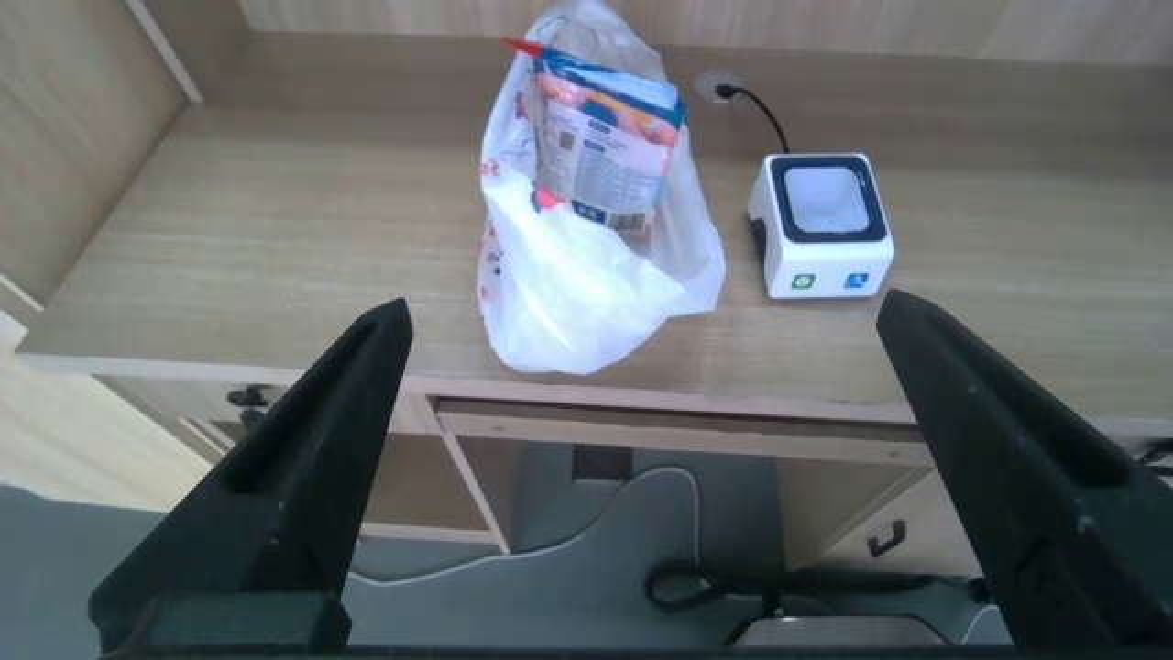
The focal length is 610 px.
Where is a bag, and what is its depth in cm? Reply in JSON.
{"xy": [580, 292], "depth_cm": 37.7}
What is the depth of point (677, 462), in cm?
113.6
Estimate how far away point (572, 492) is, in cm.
109.9
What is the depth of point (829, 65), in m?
0.67
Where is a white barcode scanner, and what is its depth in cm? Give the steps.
Pixel: (816, 209)
Endpoints: (821, 154), (821, 297)
Apparent span = 297 - 154 = 143 px
True span ~ 11.7 cm
Depth = focal length * true span / apparent span = 610 * 11.7 / 143 = 49.9 cm
